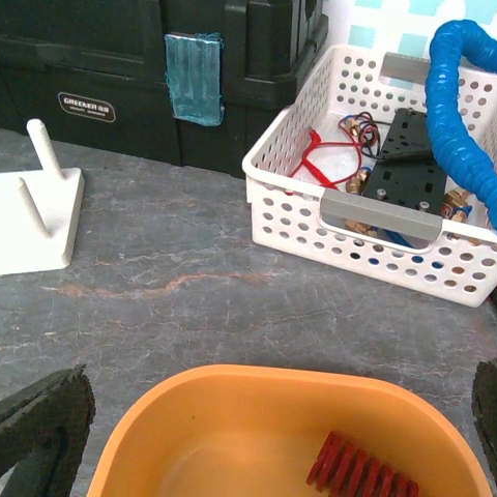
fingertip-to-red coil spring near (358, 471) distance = 136 mm
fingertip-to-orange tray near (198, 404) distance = 121 mm
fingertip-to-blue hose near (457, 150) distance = 243 mm
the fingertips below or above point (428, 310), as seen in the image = below
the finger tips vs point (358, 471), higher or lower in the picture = higher
